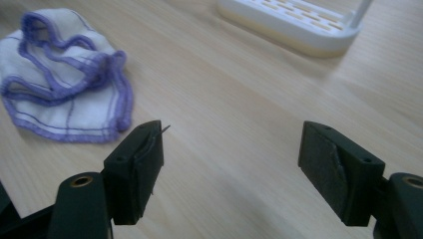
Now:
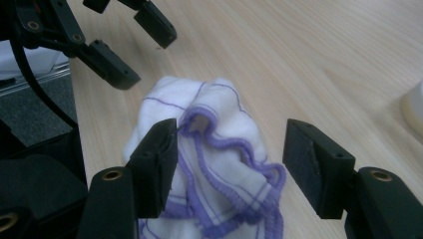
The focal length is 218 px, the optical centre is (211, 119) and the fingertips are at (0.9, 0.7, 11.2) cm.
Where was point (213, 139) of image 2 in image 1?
[58, 42]
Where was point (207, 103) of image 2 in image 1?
[40, 13]
